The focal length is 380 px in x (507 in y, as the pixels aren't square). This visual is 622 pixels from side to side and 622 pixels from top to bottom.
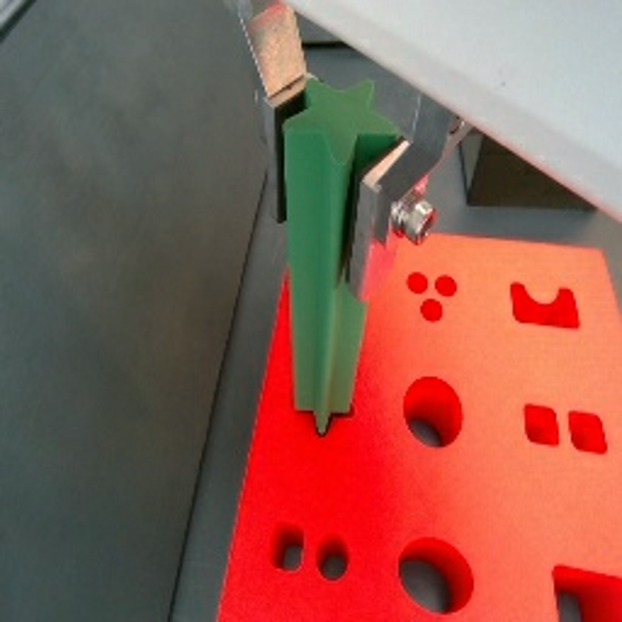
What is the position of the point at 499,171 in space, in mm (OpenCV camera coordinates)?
(177, -97, 342)

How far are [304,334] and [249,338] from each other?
0.155 m

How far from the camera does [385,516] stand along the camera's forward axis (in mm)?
208

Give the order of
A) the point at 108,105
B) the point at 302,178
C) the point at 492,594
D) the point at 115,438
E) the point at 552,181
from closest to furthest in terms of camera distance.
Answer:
the point at 302,178 → the point at 492,594 → the point at 115,438 → the point at 108,105 → the point at 552,181

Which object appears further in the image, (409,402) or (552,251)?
(552,251)

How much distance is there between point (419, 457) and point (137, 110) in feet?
0.958

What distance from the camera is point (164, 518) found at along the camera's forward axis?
24.7cm

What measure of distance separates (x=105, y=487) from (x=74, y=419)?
3.6cm

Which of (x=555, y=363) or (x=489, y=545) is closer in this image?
(x=489, y=545)

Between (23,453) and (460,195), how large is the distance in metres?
0.382

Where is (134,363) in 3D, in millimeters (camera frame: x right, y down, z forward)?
(-115, 25, 258)

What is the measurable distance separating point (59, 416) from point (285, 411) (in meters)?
0.132

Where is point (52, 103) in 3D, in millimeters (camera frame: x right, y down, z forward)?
(-175, -110, 262)

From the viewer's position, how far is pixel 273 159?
0.135 meters

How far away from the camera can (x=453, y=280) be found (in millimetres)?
273

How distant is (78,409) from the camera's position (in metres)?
0.227

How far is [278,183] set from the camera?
5.49 inches

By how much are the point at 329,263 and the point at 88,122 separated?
0.233m

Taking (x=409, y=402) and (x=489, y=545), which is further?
(x=409, y=402)

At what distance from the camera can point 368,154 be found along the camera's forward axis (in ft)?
0.396

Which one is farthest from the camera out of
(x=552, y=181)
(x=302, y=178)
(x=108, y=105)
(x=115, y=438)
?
(x=552, y=181)

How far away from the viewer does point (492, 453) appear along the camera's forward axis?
217 mm

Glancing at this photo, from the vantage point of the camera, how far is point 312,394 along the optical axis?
20.6 centimetres
